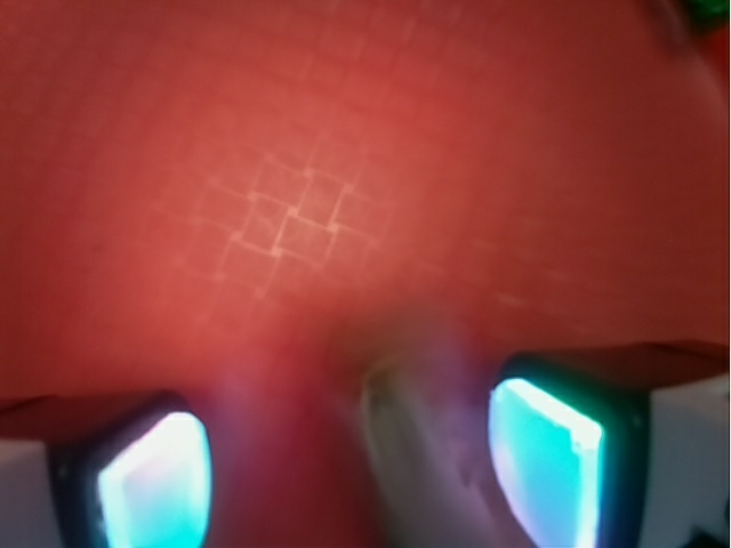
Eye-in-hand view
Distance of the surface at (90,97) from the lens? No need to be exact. It's roughly 79 mm from the lens.
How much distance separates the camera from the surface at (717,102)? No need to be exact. It's about 91 mm away.
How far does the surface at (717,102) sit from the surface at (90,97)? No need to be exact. They're about 162 mm apart.
